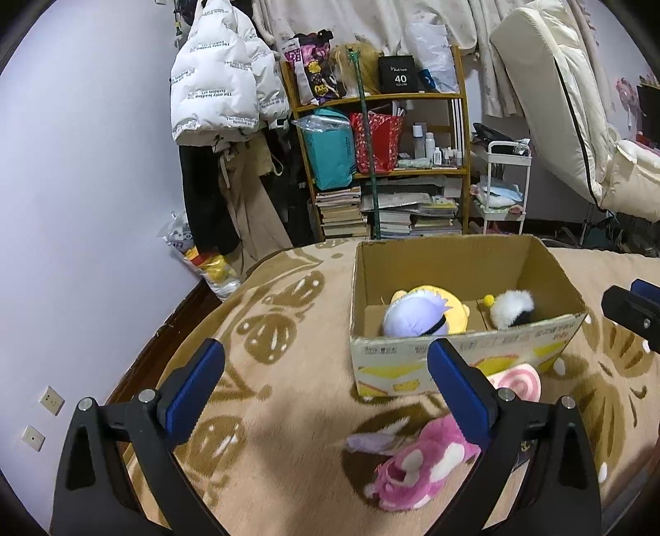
Estimate, in the real 3D scene, the distance from the point at <212, 247> to the point at <326, 123>.
The Euclidean distance from the point at <212, 247> to the point at <326, 123> measures 66.5 centimetres.
How much further away from here is the point at <406, 201> than the point at <326, 123>?
The depth of the point at <406, 201> exceeds that of the point at <326, 123> by 18.5 centimetres.
Measured from the camera, is the point at <395, 451> farther than the point at <151, 187>?
No
Need the camera-distance difference: the point at <398, 96> minus the point at <402, 459>.
Taking the point at <402, 459> as the reference, the point at <398, 96> is farther away by 63.2 centimetres.
Please report the distance between the lens and the point at <212, 247>.
Relative to the camera, the point at <212, 247> sits at a depth of 96.8 centimetres.
Calculate the distance from the point at <395, 451> to the point at <402, 459>.
A string stretched from the point at <395, 451> to the point at <402, 459> would measure 1.7 centimetres.
